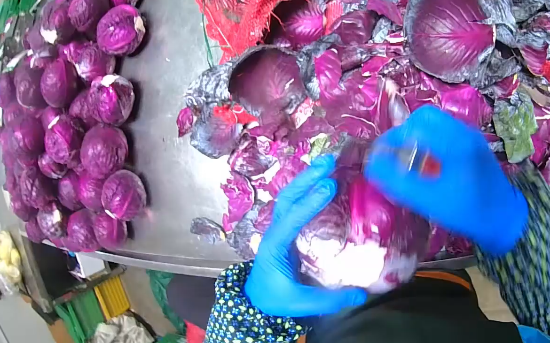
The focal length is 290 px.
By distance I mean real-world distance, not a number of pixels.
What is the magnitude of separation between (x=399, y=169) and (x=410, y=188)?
15 millimetres

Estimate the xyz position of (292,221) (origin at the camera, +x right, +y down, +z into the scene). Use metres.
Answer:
(0.012, 0.036, 0.210)

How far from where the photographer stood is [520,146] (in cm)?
25.8

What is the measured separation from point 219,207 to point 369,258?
15.81 inches

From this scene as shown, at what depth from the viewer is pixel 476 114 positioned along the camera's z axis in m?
0.303

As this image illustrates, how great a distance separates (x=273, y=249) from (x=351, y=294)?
0.233ft

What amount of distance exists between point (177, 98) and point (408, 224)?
0.518 m

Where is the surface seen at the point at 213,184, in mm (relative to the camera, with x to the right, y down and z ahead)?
(-120, 25, 548)

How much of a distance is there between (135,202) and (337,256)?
52.9 centimetres

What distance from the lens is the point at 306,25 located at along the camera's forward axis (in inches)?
17.44

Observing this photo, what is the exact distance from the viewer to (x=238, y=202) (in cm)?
52.5

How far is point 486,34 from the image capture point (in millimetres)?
256

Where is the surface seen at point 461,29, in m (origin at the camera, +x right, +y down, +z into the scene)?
(0.244, -0.196, 0.295)

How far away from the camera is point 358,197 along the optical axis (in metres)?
0.197

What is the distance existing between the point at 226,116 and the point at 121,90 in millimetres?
282

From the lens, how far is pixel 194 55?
0.546 m

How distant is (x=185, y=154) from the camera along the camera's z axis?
56.9cm

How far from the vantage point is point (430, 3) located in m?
0.297
